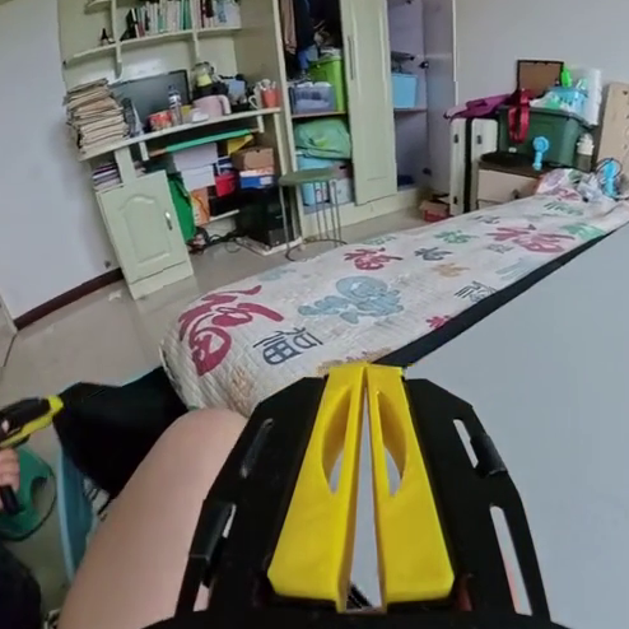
What's the depth of point (265, 85) in this frame, in metres? Number only. 2.4
Quick one: point (526, 145) or point (359, 166), which is farther out from the camera? point (359, 166)
point (597, 210) vs point (213, 139), which is further away point (213, 139)
Point (593, 619) and point (418, 111): which one is nearer to the camera? point (593, 619)
